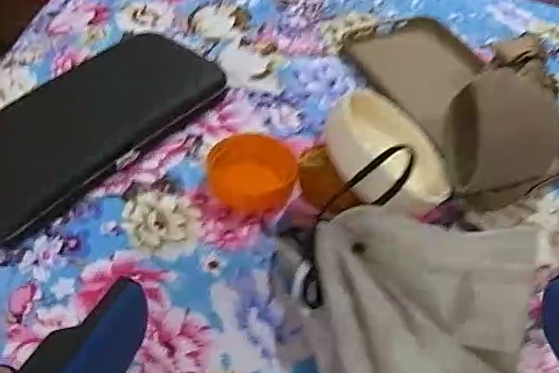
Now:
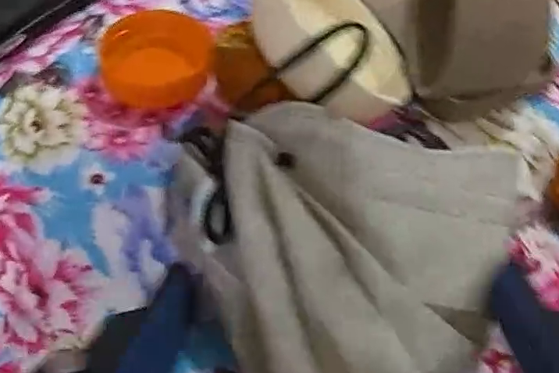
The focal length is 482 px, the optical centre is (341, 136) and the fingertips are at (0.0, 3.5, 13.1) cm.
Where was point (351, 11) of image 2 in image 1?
[401, 130]
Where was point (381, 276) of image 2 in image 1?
[431, 328]
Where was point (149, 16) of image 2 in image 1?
[242, 138]
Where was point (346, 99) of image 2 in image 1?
[402, 201]
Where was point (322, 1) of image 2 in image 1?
[378, 124]
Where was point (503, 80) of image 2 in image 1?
[523, 175]
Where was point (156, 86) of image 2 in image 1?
[254, 194]
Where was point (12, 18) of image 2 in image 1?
[128, 137]
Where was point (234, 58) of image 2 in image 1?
[315, 174]
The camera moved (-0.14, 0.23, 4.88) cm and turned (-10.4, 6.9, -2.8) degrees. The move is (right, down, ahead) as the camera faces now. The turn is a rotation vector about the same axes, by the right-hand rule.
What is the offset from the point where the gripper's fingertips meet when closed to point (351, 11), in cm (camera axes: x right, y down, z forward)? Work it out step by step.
Same point in image 1: (401, 130)
Lens distortion: too large to triangulate
Depth: about 16.9 cm
Right of the camera = (x - centre x) * depth / focal length = (351 - 341) * 16.9 / 482 = 0.4 cm
Down from the camera = (y - centre y) * depth / focal length = (11 - 136) * 16.9 / 482 = -4.4 cm
Offset = (right, down, depth) - fingertips = (0.4, -4.4, 16.9) - (0.0, 3.5, 13.1) = (0.4, -7.9, 3.8) cm
If I closed now, would that point be between the fingertips? no
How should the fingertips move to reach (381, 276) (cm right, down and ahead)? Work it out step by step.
Same point in image 1: (431, 328)
Lens distortion: too large to triangulate
Depth: about 10.7 cm
Right of the camera = (x - centre x) * depth / focal length = (381 - 341) * 10.7 / 482 = 0.9 cm
Down from the camera = (y - centre y) * depth / focal length = (276 - 136) * 10.7 / 482 = 3.1 cm
Offset = (right, down, depth) - fingertips = (0.9, 3.1, 10.7) - (0.0, 3.5, 13.1) = (0.9, -0.4, -2.4) cm
If I closed now, would that point be between the fingertips? yes
